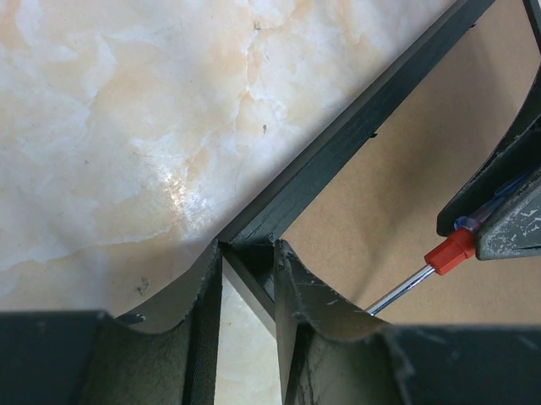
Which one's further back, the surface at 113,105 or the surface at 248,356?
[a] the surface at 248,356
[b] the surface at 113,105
a

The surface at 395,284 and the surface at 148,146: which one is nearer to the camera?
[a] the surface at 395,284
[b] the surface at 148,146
b

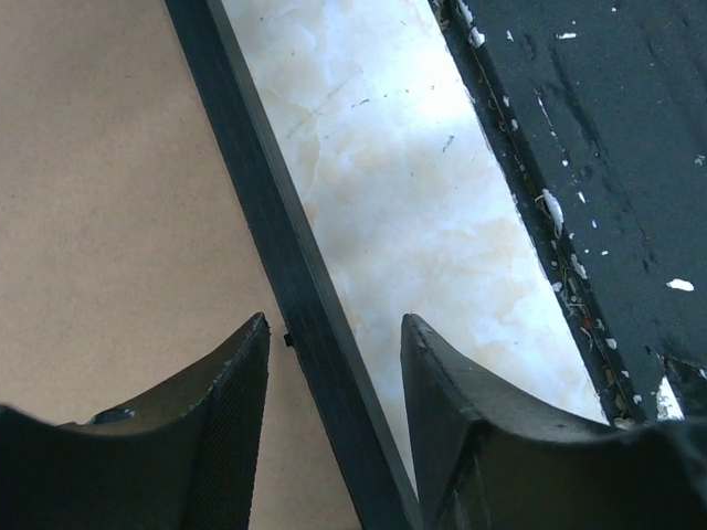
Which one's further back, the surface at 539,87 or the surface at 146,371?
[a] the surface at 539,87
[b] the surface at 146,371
b

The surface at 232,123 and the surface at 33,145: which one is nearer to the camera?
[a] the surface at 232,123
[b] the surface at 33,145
a

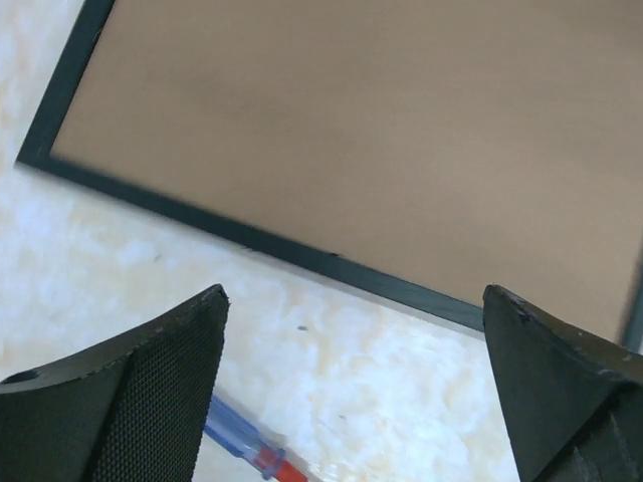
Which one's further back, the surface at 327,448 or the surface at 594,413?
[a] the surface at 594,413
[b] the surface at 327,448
b

